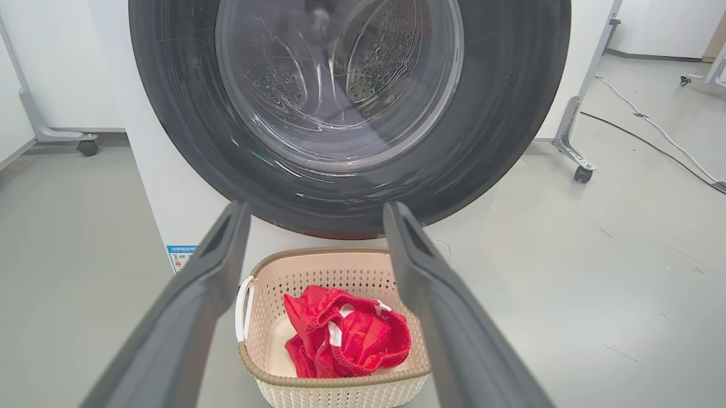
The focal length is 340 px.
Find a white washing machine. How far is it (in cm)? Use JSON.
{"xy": [333, 46], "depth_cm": 46.2}
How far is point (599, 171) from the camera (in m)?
1.081
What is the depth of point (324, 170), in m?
0.484
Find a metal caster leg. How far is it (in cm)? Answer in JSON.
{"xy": [561, 143], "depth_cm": 110.7}
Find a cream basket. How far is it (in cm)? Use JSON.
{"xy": [348, 268], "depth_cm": 57.2}
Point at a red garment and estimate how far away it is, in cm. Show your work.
Location: (352, 340)
Endpoints: (297, 332), (408, 328)
Size in the image = √((408 − 297)² + (332 − 328)²) = 111 px
Real size ≈ 14.9 cm
Depth = focal length × real size ÷ size in the image = 340 × 14.9 ÷ 111 = 45.6 cm
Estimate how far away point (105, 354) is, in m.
0.532
